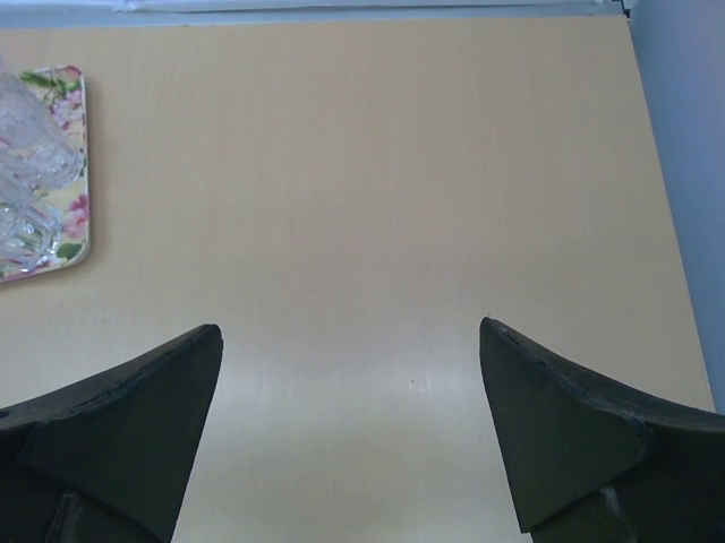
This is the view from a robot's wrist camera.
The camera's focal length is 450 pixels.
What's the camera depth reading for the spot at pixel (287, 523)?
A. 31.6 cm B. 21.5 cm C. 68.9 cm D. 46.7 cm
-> A
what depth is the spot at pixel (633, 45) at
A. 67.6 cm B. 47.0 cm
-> B
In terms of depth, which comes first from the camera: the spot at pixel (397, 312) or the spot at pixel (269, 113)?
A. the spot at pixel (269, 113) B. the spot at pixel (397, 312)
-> B
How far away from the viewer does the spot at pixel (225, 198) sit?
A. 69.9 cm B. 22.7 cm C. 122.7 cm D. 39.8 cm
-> D
